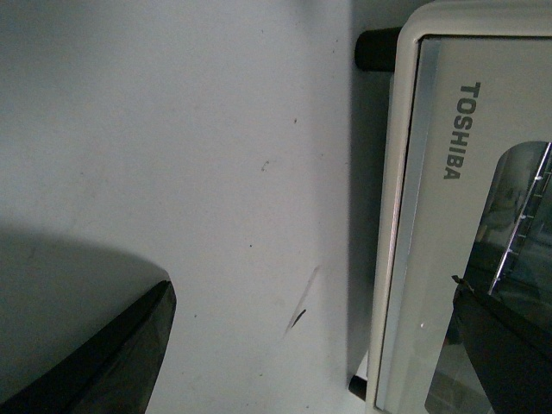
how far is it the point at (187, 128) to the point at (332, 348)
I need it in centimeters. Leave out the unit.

21.0

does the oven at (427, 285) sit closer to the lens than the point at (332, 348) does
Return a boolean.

true

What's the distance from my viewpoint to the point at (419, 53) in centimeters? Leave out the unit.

12.3

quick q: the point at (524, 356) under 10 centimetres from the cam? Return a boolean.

true

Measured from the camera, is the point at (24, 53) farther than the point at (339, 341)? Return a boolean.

false

